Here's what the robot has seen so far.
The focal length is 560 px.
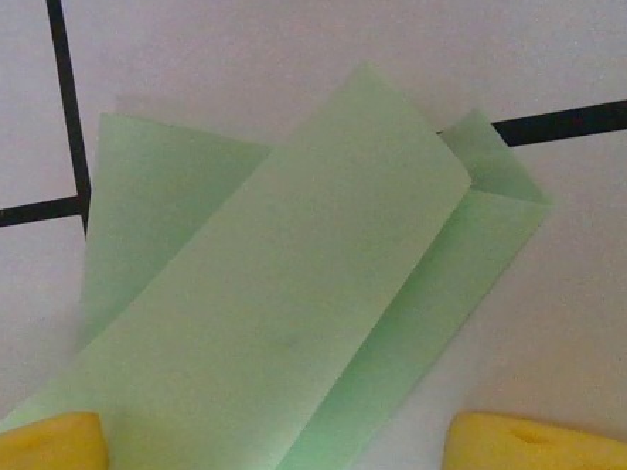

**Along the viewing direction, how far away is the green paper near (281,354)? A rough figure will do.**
0.09 m

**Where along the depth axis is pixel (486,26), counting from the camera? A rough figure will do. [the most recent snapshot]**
0.08 m

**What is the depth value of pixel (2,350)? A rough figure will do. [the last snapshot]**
0.13 m

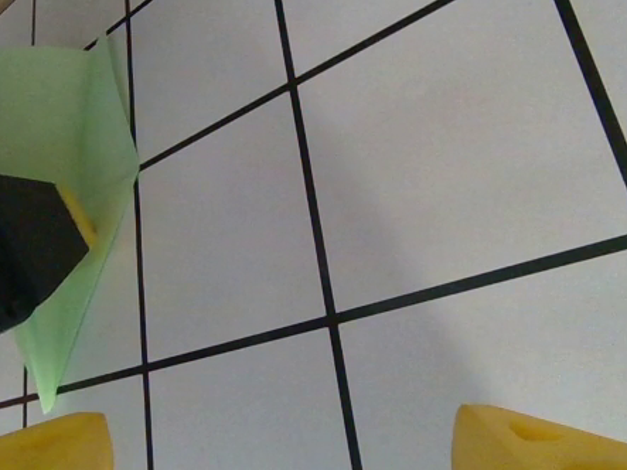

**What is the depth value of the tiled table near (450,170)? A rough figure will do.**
0.19 m

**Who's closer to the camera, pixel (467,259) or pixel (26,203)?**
Pixel (467,259)

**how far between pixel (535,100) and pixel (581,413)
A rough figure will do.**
0.09 m

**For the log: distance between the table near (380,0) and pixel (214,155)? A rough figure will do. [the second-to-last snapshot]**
0.04 m

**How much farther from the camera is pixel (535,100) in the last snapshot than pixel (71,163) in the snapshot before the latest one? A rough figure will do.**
0.07 m

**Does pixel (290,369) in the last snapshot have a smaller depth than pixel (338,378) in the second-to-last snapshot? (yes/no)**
No

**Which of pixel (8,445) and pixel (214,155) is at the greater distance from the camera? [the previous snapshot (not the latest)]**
Pixel (214,155)

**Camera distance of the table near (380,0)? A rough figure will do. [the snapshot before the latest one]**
0.09 m

